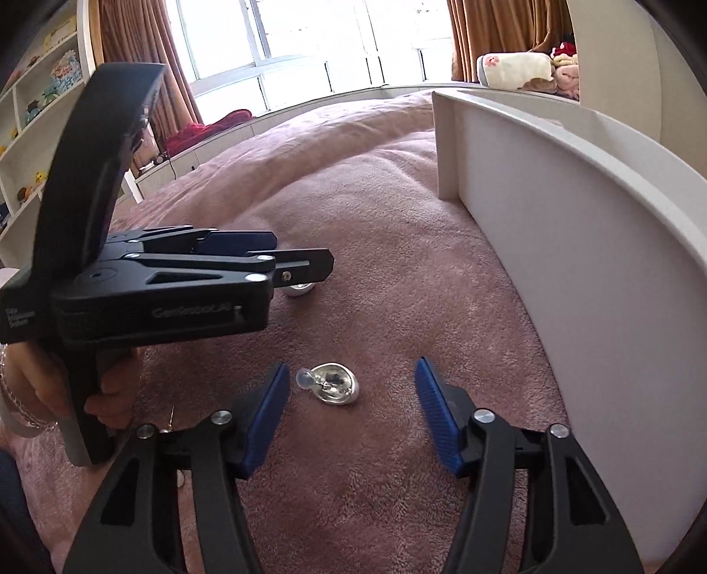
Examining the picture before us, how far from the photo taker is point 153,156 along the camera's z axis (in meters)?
1.105

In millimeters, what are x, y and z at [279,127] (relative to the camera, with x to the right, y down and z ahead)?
(-280, -625, 858)

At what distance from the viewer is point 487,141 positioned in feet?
0.396

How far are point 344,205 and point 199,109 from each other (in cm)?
195.5

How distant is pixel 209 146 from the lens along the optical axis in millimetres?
1148

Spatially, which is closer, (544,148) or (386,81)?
(544,148)

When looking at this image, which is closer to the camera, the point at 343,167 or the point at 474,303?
the point at 474,303

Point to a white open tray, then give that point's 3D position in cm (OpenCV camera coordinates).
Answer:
(575,247), at (7.8, -1.6, 7.1)

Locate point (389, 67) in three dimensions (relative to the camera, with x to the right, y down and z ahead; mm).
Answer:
(363, -2276, 2012)

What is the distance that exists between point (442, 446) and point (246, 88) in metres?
2.406

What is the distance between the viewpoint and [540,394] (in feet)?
0.321

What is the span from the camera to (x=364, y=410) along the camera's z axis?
0.111 meters

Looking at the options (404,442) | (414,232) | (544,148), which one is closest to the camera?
(544,148)

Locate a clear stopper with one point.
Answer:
(305, 379)

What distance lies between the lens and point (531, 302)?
121 millimetres

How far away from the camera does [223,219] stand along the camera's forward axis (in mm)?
257

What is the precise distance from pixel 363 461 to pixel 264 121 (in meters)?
1.674

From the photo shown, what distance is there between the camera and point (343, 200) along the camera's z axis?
21.3 cm

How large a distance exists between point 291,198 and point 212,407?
0.187 meters

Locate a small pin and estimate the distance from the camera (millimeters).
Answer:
[169, 425], 116 millimeters
